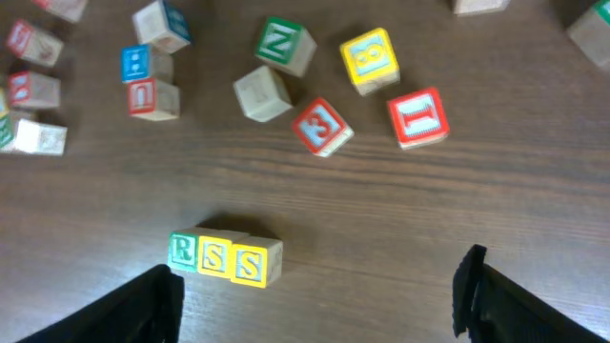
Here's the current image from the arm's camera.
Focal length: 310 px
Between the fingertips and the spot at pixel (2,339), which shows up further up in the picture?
the fingertips

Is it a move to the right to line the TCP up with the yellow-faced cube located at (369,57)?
yes

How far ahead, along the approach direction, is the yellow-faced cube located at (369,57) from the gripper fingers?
0.148 m

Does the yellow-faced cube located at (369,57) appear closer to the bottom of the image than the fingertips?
no

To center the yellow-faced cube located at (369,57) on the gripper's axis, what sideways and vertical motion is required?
right 0.044 m / up 0.054 m

